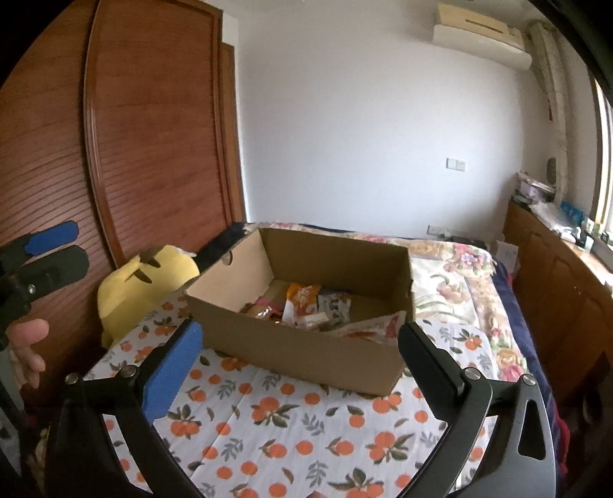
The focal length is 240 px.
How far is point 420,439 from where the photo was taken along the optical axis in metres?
0.204

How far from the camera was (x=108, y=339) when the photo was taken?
52.8cm

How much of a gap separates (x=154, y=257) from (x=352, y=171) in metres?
1.682

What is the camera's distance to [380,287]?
451 millimetres

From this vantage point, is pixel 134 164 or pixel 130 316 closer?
pixel 130 316

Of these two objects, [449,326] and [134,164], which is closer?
[449,326]

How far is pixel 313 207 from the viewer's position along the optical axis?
2.164 metres

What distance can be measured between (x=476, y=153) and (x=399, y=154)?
2.263ft

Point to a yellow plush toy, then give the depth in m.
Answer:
[142,283], 0.602 m

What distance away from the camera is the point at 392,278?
43.2 cm

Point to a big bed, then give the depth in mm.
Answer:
[441,283], 904 mm

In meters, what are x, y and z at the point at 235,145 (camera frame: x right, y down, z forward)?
(-0.615, -1.015, 1.991)

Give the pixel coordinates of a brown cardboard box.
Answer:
[306, 348]

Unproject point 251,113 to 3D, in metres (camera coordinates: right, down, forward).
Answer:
(-0.457, -1.312, 1.902)

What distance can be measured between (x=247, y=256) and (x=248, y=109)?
2.022m

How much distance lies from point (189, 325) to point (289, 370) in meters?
0.248

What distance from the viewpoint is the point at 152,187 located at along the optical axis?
762mm

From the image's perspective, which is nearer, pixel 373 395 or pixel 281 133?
pixel 373 395

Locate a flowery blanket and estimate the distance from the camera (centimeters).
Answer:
(456, 264), 101.1 centimeters

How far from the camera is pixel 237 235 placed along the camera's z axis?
1.204m

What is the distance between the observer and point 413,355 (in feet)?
0.294

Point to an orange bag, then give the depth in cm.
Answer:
[303,296], 45.5 cm
